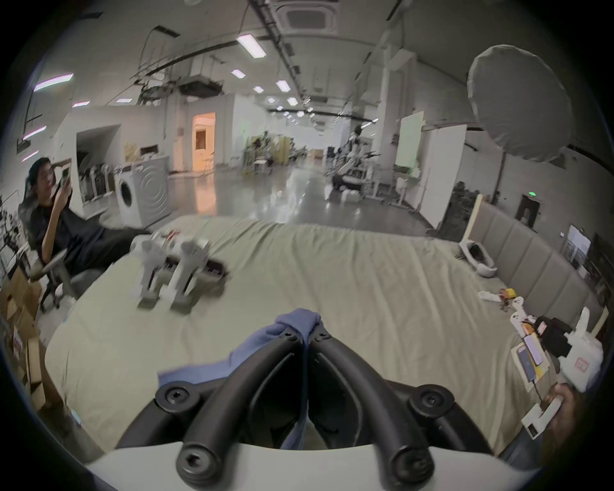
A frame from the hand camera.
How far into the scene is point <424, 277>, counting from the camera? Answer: Around 65.6 centimeters.
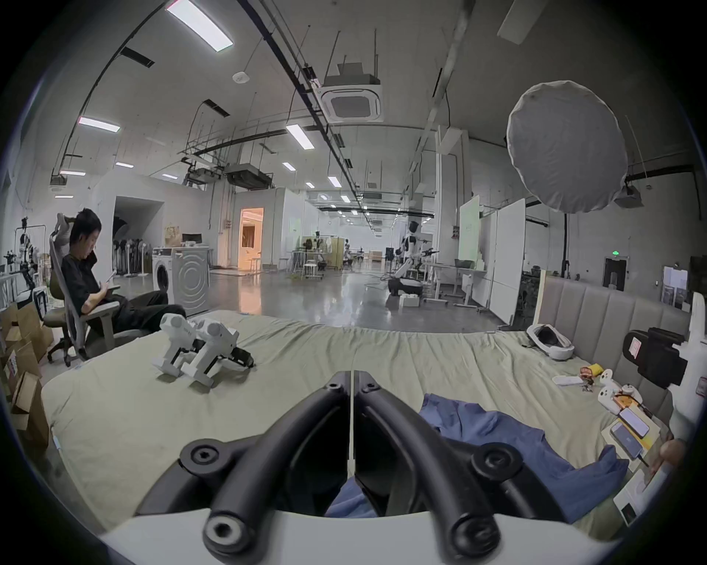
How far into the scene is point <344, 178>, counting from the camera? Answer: Around 696.5 centimeters.
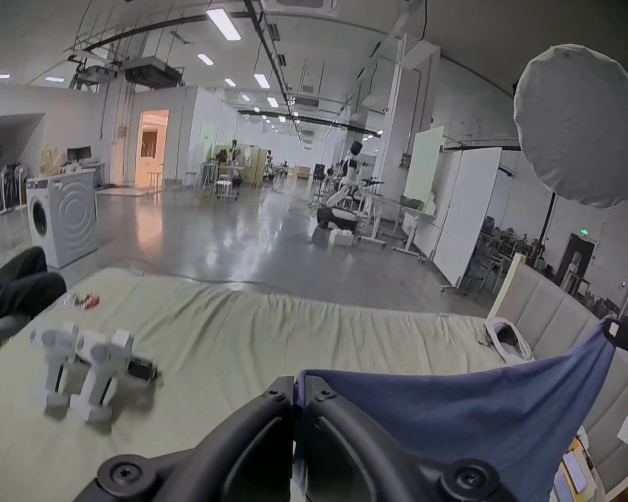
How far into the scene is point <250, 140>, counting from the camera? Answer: Around 637.6 centimeters.
